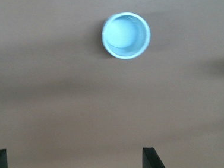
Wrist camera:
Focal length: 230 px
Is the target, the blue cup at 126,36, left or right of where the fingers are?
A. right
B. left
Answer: A
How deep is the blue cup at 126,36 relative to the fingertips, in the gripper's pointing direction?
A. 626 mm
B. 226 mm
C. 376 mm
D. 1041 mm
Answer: C
